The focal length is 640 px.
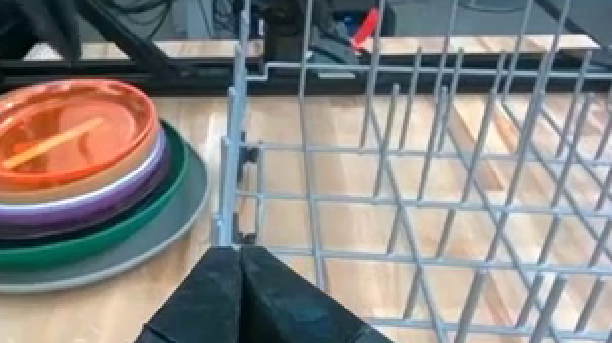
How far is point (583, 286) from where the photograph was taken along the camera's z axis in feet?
1.542

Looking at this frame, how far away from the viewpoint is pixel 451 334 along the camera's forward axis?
427 mm

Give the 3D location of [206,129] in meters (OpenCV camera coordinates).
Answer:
(-0.107, -0.045, 0.676)

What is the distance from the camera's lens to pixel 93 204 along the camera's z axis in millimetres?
448

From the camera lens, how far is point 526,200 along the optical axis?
1.864 ft

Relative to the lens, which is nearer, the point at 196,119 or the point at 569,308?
the point at 569,308

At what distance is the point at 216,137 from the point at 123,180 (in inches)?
7.85

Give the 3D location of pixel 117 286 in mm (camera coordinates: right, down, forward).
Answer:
(-137, 84, 451)

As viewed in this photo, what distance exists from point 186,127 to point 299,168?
0.147m

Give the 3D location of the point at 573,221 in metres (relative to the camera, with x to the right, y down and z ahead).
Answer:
(0.203, 0.039, 0.540)

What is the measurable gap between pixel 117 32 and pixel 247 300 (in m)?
0.679

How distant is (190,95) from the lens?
749 millimetres

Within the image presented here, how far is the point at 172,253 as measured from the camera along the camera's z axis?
19.24 inches

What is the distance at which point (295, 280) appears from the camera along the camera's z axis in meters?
0.092

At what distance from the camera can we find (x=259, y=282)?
90mm

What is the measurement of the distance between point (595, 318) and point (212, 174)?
31.9cm

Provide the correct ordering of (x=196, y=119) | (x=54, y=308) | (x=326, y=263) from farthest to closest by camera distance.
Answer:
(x=196, y=119) > (x=326, y=263) > (x=54, y=308)

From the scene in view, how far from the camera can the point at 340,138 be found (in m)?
0.661

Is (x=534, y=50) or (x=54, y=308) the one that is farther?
(x=534, y=50)

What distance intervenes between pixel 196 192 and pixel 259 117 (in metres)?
0.193

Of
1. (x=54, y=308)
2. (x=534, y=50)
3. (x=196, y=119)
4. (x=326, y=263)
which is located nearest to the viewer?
(x=54, y=308)

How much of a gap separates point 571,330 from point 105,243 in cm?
31.0

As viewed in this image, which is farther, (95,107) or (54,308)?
(95,107)
